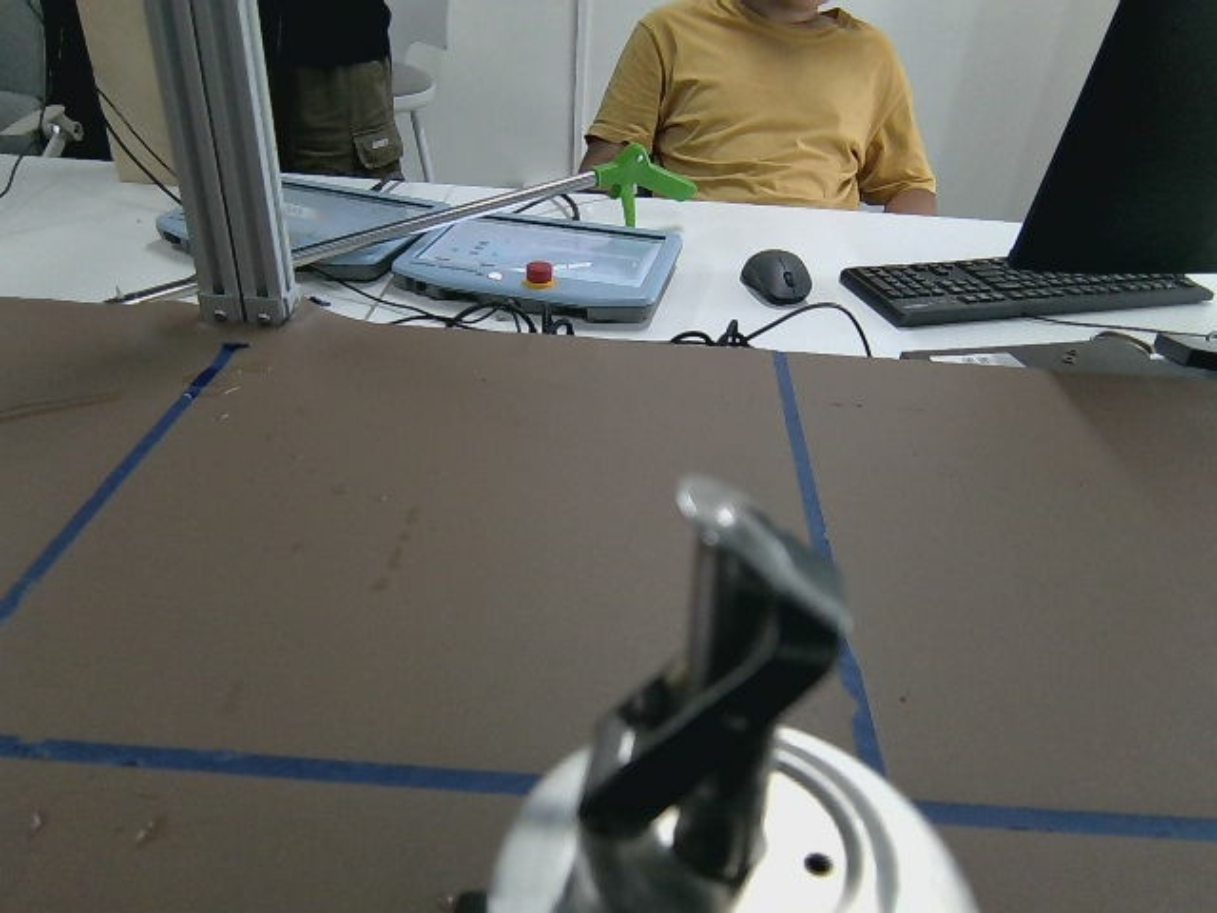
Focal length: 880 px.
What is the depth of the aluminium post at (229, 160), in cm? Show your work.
Actual size ≈ 6.5 cm
Opposite edges: (178, 168), (276, 154)
Size in pixels = sqrt((276 - 178)^2 + (168 - 154)^2) = 99 px
Distance = focal length * actual size / size in pixels = 880 * 6.5 / 99 = 57.8 cm
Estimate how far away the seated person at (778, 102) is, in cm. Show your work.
Actual size ≈ 52.1 cm
Opposite edges: (605, 92), (913, 110)
Size in pixels = sqrt((913 - 605)^2 + (110 - 92)^2) = 309 px
Distance = focal length * actual size / size in pixels = 880 * 52.1 / 309 = 148.4 cm
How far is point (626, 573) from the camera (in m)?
0.456
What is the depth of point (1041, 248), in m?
0.739
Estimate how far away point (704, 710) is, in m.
0.180
